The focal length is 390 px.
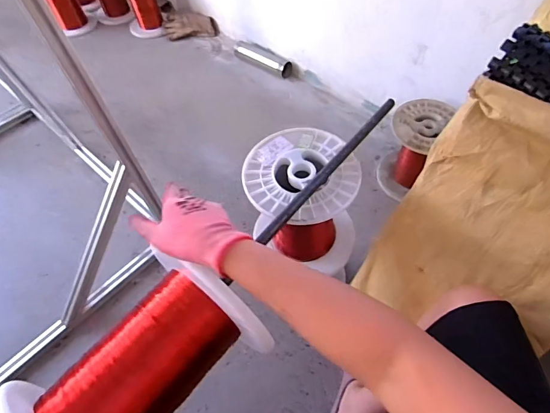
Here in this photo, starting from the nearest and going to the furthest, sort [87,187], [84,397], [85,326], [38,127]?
1. [84,397]
2. [85,326]
3. [87,187]
4. [38,127]

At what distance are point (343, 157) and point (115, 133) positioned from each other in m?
0.439

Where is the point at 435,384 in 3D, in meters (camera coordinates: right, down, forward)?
(0.118, 0.130, 0.277)

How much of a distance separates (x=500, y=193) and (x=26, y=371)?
1.065 m

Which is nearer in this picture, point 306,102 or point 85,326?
point 85,326

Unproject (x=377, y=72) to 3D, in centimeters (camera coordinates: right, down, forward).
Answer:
(32.1, -41.9, 117.3)

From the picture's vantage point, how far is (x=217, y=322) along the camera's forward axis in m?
0.486

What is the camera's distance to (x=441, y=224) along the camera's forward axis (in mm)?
618

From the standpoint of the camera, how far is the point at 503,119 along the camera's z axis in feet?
1.676

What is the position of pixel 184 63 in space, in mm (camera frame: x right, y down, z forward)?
(-348, -559, 1531)

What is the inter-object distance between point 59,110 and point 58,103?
0.072ft

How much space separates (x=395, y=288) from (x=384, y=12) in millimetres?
788

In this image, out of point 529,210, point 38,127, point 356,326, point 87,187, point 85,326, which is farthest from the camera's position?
point 38,127

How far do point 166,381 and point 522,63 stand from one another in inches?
23.55

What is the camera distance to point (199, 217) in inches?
16.81

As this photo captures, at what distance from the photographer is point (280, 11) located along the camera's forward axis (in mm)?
1321

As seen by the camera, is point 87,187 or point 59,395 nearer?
point 59,395

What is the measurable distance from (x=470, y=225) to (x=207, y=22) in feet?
4.544

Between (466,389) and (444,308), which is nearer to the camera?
(466,389)

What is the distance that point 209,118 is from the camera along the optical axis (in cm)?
125.5

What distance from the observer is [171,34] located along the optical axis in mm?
1614

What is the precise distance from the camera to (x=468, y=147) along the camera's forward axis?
0.564 metres

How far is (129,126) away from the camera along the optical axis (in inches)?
46.67
